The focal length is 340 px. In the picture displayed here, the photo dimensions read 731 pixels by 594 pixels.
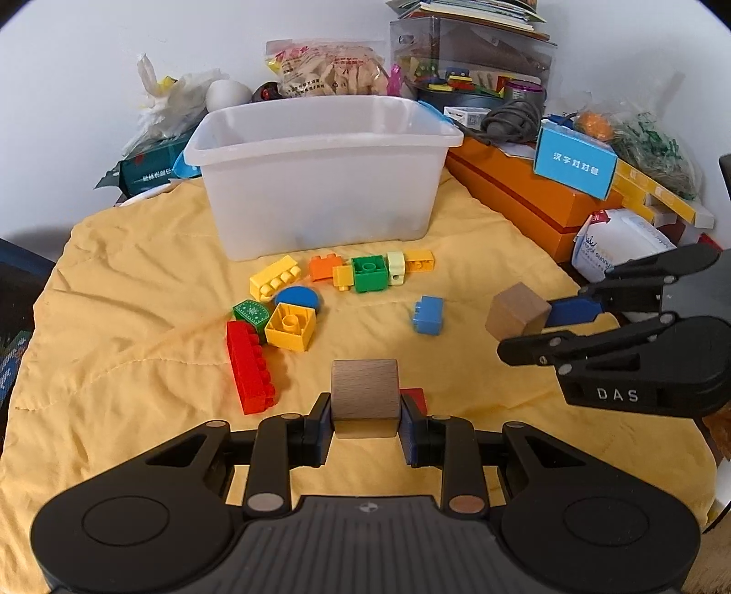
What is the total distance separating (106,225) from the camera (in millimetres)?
362

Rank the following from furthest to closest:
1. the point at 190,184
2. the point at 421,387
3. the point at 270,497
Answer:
the point at 190,184 > the point at 421,387 > the point at 270,497

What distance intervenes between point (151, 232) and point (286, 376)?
29.2 centimetres

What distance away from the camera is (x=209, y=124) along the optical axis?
0.314 metres

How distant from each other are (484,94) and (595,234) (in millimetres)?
381

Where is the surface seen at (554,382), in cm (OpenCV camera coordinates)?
(15.4, 4.5, 24.4)

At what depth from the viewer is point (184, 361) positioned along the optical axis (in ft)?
0.819

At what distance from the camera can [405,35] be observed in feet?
1.653

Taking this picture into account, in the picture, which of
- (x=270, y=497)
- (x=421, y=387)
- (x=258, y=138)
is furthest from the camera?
(x=258, y=138)

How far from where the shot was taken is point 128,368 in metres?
0.237

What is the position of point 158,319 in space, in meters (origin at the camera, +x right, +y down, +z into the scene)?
(-0.196, -0.007, 0.284)

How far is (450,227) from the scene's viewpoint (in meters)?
0.400

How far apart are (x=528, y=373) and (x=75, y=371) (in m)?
0.396

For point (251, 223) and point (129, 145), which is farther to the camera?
point (129, 145)

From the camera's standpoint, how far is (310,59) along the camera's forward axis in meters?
0.519

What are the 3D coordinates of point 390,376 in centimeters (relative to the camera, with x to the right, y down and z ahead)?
(1.1, 2.1, 14.3)

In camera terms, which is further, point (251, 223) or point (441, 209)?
point (441, 209)

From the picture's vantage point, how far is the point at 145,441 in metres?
0.199

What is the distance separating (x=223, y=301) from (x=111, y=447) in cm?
17.3

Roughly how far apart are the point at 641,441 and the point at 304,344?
29.1cm

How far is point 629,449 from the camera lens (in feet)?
0.649

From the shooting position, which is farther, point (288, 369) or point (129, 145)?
point (129, 145)

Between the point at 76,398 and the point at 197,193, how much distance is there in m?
0.328
